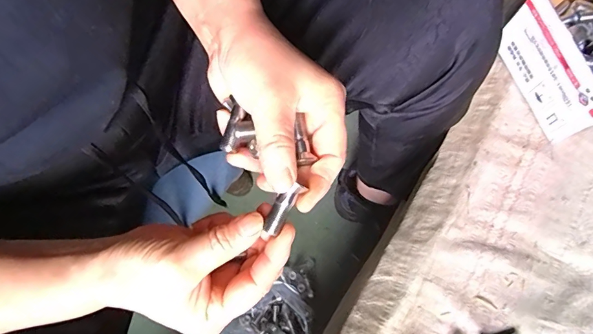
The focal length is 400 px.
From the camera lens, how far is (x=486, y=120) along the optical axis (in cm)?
40.6

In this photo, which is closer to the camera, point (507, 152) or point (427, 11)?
point (427, 11)

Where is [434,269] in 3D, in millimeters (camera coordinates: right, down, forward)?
(125, 92, 353)

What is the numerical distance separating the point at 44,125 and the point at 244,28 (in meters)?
0.145

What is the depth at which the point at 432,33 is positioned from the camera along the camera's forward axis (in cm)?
29.1

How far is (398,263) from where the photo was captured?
364 millimetres

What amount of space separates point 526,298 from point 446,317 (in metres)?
0.078

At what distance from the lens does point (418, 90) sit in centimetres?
33.7

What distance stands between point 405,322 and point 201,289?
0.193 metres

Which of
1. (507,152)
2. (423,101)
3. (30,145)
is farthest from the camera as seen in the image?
(507,152)

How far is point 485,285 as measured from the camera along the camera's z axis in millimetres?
354

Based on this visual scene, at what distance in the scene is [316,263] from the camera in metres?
0.652

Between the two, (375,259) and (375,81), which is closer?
(375,81)

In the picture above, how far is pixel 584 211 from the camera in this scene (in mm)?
378

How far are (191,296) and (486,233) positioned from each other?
0.914 ft

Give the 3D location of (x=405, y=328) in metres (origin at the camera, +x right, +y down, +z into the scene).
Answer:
(0.095, 0.140, 0.338)

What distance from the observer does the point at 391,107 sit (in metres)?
0.350

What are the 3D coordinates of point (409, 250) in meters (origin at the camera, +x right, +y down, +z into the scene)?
(0.105, 0.078, 0.364)

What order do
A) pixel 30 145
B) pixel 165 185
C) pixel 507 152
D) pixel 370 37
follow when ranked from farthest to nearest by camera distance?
pixel 165 185 → pixel 507 152 → pixel 370 37 → pixel 30 145

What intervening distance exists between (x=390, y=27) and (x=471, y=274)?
0.227m

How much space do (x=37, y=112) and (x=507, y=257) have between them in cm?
38.0

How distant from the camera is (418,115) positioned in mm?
370

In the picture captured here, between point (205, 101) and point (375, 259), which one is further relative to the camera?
point (375, 259)
